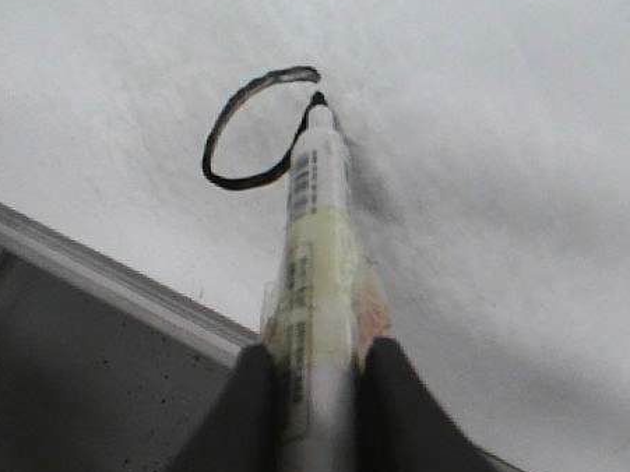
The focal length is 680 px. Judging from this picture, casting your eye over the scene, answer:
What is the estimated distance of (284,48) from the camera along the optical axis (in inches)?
7.37

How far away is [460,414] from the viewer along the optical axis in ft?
0.726

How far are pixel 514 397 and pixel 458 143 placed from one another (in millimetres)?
82

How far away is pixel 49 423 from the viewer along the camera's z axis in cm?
112.9

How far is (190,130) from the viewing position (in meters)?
0.217

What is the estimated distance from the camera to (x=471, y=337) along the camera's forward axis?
8.09 inches

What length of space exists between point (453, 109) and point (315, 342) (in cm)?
8.6

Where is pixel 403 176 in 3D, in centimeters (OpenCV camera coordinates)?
(2.5, -1.7, 19.0)

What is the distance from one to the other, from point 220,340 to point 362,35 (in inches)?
5.08

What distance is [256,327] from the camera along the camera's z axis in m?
0.246

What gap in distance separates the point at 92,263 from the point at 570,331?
176 millimetres

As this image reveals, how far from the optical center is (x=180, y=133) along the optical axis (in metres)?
0.219

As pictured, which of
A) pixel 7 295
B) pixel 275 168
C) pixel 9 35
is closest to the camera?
pixel 275 168

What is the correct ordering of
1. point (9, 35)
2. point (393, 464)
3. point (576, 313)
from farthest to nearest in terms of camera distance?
point (9, 35) → point (576, 313) → point (393, 464)

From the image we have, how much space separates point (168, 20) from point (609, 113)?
0.125 metres

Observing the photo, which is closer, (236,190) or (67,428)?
(236,190)

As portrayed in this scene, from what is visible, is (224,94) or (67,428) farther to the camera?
(67,428)

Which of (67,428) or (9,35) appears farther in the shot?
(67,428)

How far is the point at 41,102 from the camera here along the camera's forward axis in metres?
0.241

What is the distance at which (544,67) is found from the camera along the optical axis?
159 millimetres

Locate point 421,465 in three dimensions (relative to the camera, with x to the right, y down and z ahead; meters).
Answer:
(0.012, 0.026, 0.080)

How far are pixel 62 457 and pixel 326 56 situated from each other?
3.557 ft

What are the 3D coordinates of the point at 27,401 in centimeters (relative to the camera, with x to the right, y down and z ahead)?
(-47.5, 27.2, 114.7)
